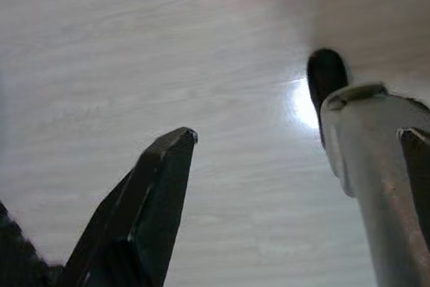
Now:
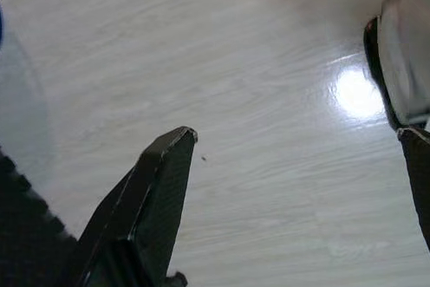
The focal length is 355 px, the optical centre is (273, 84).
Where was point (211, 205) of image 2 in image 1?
hidden
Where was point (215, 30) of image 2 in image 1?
[177, 43]
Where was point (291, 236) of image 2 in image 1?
[227, 234]
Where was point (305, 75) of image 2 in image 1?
[253, 92]
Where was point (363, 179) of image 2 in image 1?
[295, 189]
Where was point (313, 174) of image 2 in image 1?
[252, 180]
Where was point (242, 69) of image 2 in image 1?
[197, 81]
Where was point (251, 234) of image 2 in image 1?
[191, 230]
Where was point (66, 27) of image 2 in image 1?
[33, 21]
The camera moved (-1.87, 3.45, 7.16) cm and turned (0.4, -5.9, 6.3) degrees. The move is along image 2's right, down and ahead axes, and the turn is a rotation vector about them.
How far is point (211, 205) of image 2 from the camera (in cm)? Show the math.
In image 1: hidden, so can't triangulate
Depth by eye ≈ 65.6 cm
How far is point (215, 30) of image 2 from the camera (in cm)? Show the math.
In image 1: (177, 43)
Lens distortion: small
Without the rotation = (177, 43) rotated by (-0.4, 5.9, -6.3) degrees = (212, 55)
Shift in y = 55 - 30 = 25 px
Pixels from centre = 55 - 84 = -29 px
Depth = (focal length × move down - pixels from centre × move ahead) / shift = (355 × 3.45 - (-29) × 7.16) / 25 = (1224.75 - (-207.64)) / 25 = 1432.39 / 25 = 57.3 cm
